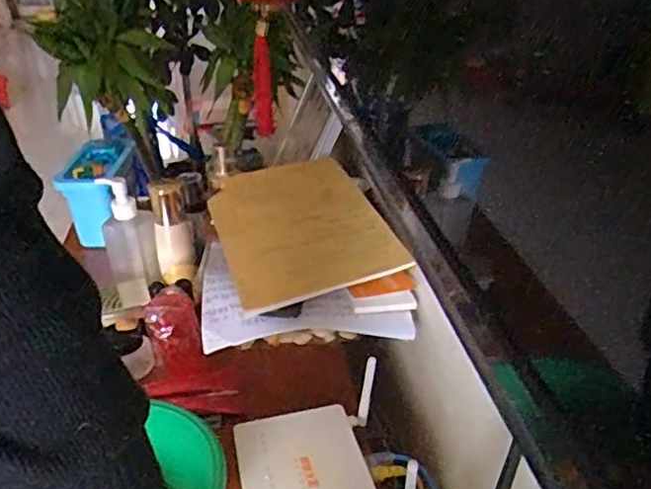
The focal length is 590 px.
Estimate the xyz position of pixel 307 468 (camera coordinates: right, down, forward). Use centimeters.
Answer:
(-1.6, 19.8, 51.2)

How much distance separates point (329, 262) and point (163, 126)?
110.8 centimetres

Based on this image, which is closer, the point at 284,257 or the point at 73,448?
the point at 73,448

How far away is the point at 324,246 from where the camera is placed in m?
0.612

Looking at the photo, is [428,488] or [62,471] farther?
[428,488]

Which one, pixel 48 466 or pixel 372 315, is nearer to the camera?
pixel 48 466

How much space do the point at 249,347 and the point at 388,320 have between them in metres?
0.203

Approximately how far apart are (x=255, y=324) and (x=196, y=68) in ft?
3.480

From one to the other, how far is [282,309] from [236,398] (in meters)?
0.138

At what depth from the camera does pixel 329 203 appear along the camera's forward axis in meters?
0.681

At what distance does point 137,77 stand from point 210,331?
54.5 cm

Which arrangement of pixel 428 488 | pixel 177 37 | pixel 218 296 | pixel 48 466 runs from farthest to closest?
1. pixel 177 37
2. pixel 218 296
3. pixel 428 488
4. pixel 48 466

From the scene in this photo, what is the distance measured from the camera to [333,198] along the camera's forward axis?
0.692 metres

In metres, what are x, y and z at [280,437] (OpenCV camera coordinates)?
(-0.043, 0.180, 0.547)

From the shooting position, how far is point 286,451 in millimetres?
530

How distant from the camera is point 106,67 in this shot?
94.4 centimetres

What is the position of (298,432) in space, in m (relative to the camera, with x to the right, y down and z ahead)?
(-0.025, 0.178, 0.552)

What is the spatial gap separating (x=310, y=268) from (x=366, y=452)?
0.599ft

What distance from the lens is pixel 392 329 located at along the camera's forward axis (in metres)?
0.574

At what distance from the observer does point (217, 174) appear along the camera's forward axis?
2.658 feet

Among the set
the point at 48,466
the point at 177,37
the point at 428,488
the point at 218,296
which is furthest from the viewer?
the point at 177,37

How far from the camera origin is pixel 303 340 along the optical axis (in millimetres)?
713

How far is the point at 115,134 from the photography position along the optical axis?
100.8 centimetres
